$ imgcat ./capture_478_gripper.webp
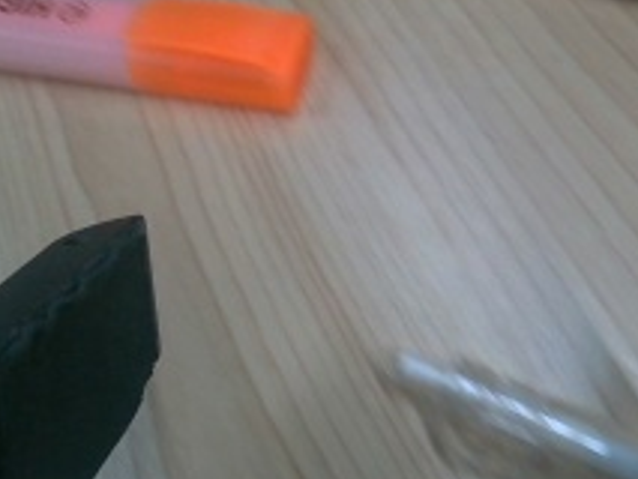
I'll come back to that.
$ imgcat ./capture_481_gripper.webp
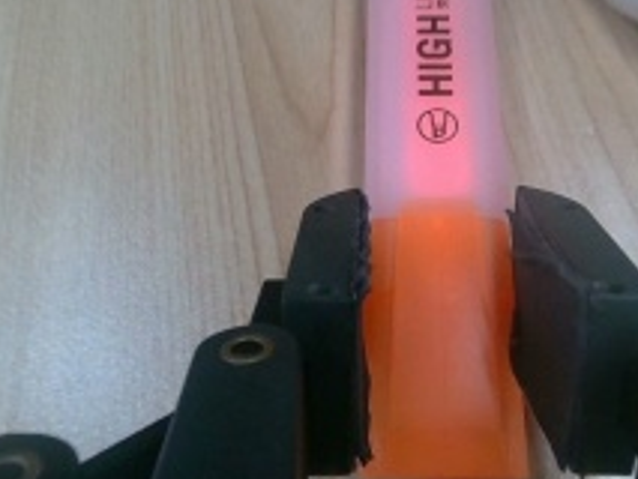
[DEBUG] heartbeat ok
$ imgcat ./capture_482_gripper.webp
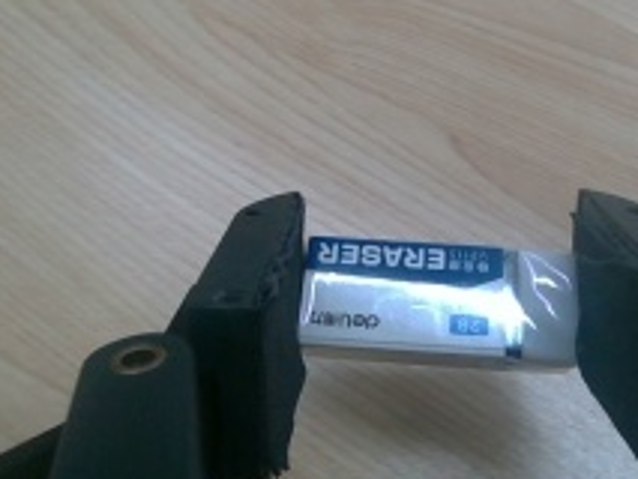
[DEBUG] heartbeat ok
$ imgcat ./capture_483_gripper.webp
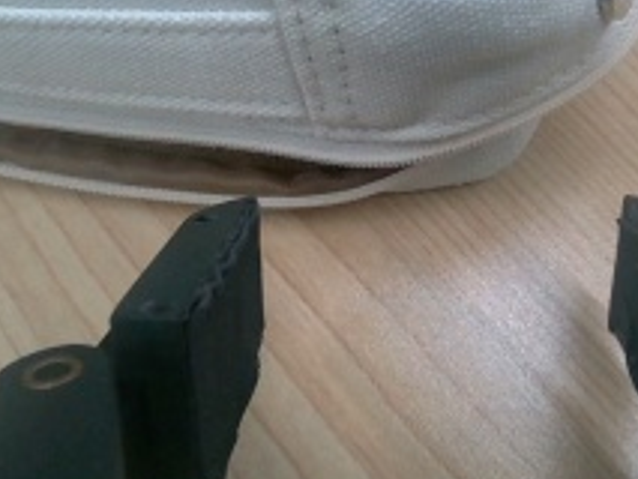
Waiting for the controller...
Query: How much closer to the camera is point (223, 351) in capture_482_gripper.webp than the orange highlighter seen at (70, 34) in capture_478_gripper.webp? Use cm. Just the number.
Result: 8.3
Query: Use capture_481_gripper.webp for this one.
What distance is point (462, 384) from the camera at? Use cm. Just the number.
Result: 7.6
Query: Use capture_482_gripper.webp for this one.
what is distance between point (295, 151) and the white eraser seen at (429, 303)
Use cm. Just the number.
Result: 8.8
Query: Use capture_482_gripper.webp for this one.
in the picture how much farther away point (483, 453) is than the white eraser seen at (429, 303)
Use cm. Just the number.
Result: 4.6
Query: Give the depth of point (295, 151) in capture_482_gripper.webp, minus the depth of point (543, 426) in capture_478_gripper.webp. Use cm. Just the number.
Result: 4.8
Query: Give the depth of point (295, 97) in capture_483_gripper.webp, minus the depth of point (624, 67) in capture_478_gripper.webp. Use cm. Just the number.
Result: -5.2
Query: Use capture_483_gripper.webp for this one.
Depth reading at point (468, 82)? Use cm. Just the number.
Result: 9.4
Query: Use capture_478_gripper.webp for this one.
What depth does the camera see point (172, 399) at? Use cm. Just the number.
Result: 12.9
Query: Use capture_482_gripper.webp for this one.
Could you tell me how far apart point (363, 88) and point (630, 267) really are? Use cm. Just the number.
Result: 10.8
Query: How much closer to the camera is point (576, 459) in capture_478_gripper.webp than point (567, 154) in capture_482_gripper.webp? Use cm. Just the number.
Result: 4.3
